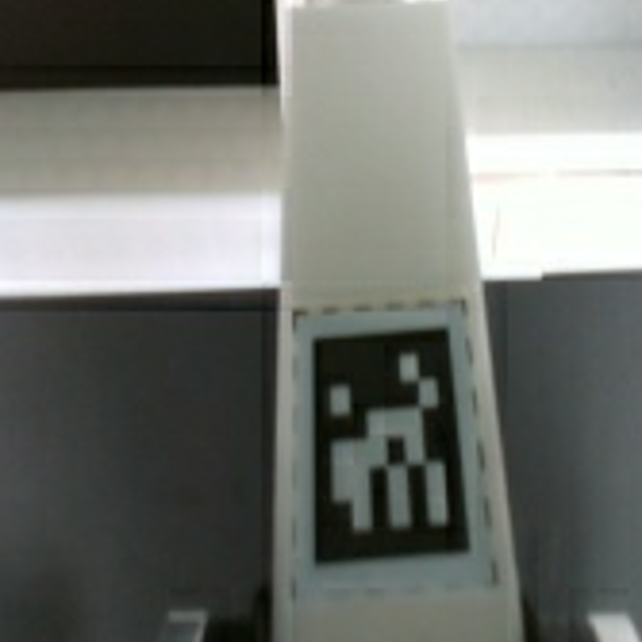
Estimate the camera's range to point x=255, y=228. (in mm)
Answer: Somewhere near 176mm.
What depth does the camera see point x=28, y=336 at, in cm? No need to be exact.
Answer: Around 24cm.
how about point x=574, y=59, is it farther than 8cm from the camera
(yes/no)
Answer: Yes
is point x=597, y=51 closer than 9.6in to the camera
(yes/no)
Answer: Yes
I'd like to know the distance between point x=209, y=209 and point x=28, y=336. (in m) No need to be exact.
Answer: I get 0.11m.
